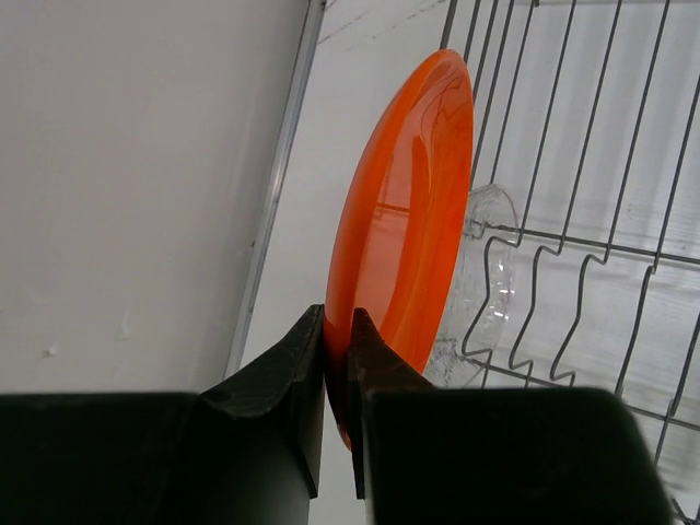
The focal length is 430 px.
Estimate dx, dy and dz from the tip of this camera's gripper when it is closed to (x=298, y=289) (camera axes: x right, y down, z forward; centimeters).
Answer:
(-4.9, 0.4, 27.6)

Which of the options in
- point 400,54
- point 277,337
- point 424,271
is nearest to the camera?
point 424,271

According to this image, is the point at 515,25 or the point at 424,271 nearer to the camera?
the point at 424,271

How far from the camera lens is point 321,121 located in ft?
1.384

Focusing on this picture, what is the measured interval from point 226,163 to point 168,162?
0.075 m

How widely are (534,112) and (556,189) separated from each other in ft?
0.218

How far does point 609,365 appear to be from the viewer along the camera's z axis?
0.320 m

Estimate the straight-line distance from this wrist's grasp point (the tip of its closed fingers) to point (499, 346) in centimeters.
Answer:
24.2

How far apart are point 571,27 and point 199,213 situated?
0.359 meters

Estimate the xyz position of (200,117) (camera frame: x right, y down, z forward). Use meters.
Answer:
(-0.137, -0.136, 0.383)

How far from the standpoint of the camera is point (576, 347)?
32.9 centimetres

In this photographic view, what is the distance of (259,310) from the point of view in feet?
1.453

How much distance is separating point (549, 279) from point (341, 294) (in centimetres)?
27.5

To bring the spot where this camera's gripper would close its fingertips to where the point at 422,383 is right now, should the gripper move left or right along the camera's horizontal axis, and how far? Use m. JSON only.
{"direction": "right", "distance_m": 0.019}

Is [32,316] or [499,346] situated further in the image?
[499,346]

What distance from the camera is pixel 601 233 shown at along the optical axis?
325mm

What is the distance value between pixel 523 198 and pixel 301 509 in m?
0.322

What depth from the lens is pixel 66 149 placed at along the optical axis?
284mm

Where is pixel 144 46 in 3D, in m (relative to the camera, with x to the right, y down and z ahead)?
(-0.155, -0.166, 0.316)

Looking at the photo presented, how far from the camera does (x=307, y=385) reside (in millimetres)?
83

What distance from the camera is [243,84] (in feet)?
1.388

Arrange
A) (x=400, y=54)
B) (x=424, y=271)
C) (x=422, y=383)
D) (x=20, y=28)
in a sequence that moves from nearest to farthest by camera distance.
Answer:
(x=422, y=383)
(x=424, y=271)
(x=20, y=28)
(x=400, y=54)

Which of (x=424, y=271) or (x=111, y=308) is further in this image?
(x=111, y=308)

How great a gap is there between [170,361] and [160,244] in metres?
0.124

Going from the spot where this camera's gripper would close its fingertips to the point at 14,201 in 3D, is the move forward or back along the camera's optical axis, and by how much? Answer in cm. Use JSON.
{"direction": "forward", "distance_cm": 11.5}

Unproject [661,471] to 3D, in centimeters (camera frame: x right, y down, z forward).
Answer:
(22.1, 14.6, 30.4)

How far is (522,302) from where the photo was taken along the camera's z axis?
345mm
